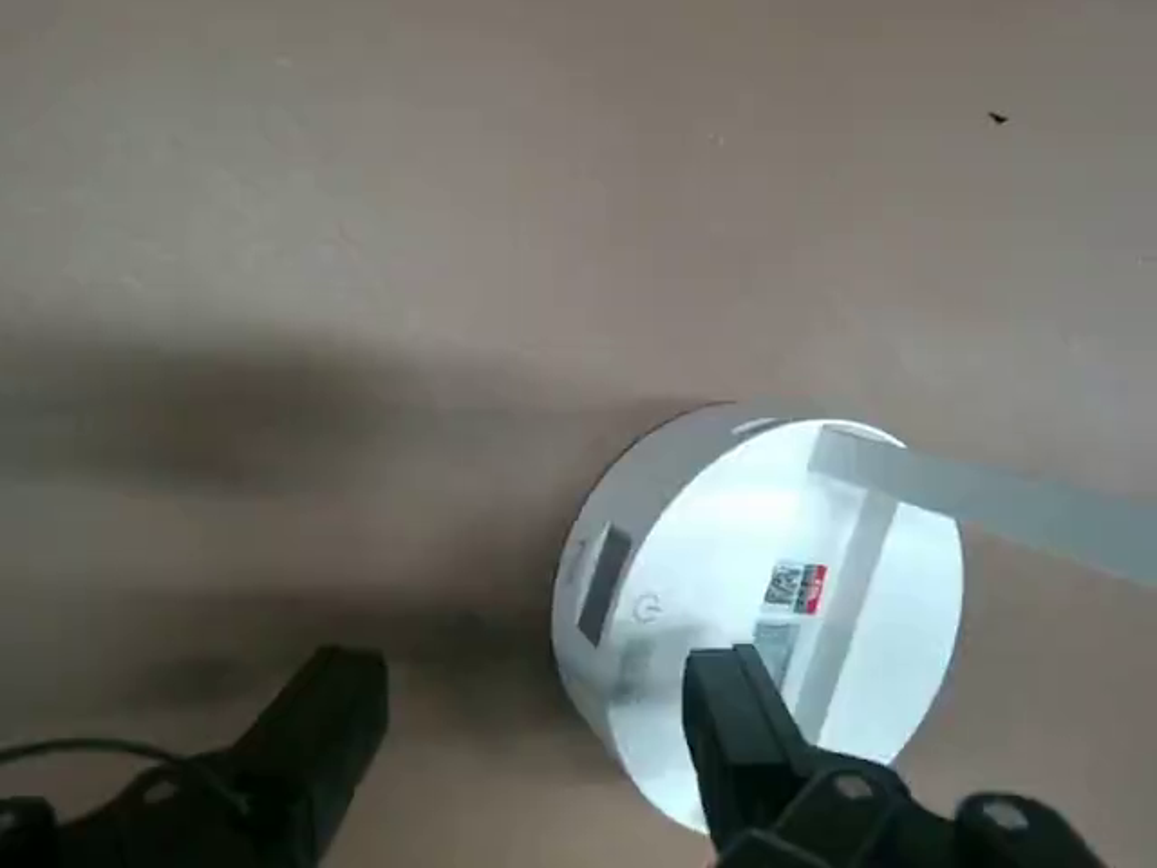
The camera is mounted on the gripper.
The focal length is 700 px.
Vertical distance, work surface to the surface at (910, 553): 0.036 m.
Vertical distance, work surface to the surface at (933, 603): 0.036 m.
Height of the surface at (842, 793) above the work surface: 0.112 m.
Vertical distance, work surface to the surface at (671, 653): 0.036 m.
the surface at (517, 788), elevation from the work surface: 0.000 m.
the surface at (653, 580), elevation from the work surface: 0.036 m.
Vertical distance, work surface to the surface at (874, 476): 0.056 m.
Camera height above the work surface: 0.175 m.
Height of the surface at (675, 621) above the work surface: 0.036 m.
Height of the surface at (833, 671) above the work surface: 0.033 m.
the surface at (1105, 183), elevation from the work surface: 0.000 m.
